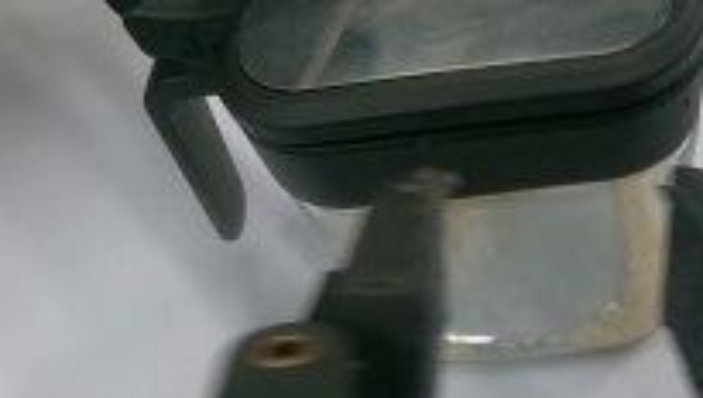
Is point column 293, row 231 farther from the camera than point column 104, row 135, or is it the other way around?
Point column 104, row 135.
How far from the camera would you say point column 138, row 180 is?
24.0cm.
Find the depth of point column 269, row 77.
11.8cm.
